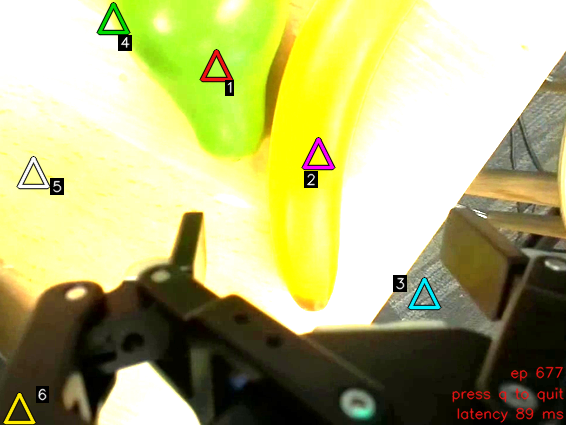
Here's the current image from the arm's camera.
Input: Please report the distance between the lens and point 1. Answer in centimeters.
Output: 15.6 cm.
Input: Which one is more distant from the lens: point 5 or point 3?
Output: Point 3.
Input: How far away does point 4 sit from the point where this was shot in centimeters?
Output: 15.4 cm.
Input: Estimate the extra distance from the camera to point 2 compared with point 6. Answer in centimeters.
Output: 11.4 cm.
